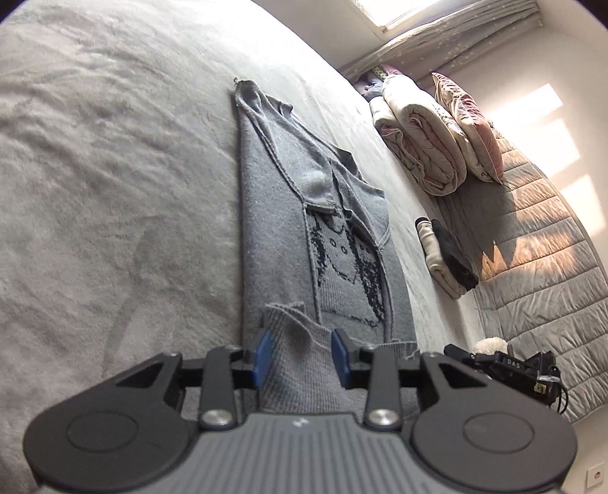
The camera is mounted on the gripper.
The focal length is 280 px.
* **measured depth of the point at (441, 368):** 8.6 centimetres
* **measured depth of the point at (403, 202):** 73.7 centimetres
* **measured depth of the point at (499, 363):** 25.6 centimetres
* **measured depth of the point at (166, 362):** 8.6 centimetres
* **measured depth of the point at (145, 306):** 14.7 centimetres
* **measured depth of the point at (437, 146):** 104.7 centimetres
